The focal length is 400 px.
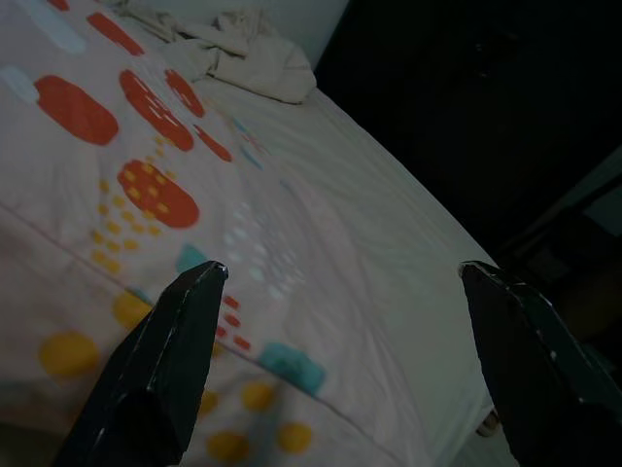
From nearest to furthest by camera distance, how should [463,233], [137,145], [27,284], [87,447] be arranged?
[87,447] → [27,284] → [137,145] → [463,233]

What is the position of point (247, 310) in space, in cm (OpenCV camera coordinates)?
(-2.9, 3.4, 17.0)

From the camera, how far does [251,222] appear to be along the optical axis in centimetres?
20.9

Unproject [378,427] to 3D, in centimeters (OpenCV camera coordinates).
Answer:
(3.1, 9.4, 18.9)

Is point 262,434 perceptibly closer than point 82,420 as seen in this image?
No

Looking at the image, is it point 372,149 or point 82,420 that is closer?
point 82,420

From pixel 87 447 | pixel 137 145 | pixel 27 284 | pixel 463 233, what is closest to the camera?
pixel 87 447

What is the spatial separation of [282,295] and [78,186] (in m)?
0.100

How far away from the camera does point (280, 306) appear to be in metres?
0.187

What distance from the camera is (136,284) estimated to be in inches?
5.13

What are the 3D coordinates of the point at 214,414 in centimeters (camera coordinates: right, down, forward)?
(-3.8, 7.0, 15.0)

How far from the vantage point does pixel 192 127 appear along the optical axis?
22.3 centimetres

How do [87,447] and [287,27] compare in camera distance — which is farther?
[287,27]

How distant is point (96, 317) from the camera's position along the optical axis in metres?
0.124

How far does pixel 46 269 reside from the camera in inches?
4.59

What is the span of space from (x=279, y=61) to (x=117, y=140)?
78.8cm

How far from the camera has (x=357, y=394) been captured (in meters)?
0.191

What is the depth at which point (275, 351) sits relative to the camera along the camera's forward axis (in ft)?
0.553

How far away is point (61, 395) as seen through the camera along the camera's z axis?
4.97 inches

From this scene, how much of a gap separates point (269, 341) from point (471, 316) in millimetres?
90

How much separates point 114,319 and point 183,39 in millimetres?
803

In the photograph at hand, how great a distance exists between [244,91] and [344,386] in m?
0.742

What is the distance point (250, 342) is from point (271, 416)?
0.031 meters
